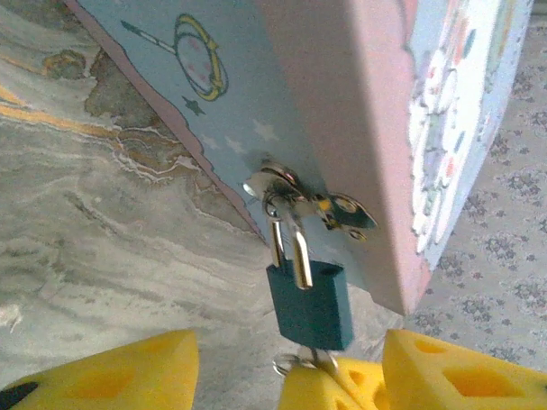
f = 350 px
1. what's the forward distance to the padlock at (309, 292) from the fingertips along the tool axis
0.012 m forward.
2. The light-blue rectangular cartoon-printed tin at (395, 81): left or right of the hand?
I'd say right.
